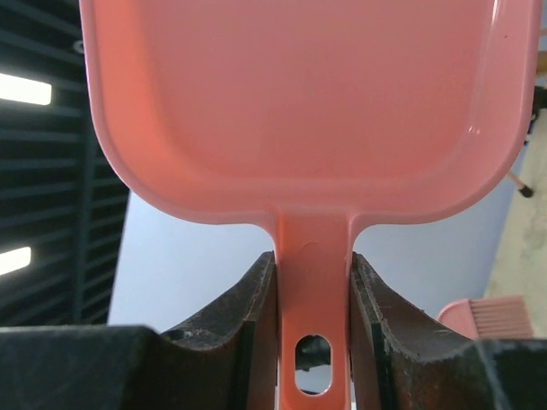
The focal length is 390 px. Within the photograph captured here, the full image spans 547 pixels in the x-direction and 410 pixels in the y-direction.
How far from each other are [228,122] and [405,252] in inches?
33.17

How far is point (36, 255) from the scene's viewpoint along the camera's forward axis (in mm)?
2136

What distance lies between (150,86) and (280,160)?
5.3cm

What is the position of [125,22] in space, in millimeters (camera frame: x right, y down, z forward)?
(-49, -61, 137)

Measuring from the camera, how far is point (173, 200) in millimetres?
134

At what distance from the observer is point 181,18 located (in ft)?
0.46

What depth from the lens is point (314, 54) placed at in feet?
0.45

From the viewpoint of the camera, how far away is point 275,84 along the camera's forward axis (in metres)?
0.14

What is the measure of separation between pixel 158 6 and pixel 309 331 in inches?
4.80

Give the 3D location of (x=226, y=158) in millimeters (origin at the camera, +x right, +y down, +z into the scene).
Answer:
(-17, -17, 145)

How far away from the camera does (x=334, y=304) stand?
12.8 cm

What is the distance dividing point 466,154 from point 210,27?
3.95 inches

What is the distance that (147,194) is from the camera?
0.434ft

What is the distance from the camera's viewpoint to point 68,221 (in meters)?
2.27

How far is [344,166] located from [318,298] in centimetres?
4.8

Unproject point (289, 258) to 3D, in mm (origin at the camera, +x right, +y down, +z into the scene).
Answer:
(6, 18, 129)

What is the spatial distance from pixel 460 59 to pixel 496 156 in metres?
0.04

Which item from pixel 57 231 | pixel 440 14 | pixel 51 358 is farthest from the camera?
pixel 57 231

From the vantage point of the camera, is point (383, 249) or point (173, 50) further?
point (383, 249)

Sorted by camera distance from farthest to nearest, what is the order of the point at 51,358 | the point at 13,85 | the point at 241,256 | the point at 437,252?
the point at 13,85, the point at 241,256, the point at 437,252, the point at 51,358

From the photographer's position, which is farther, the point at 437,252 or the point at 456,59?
the point at 437,252

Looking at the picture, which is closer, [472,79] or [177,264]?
[472,79]

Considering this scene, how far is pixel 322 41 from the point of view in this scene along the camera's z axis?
5.30 inches
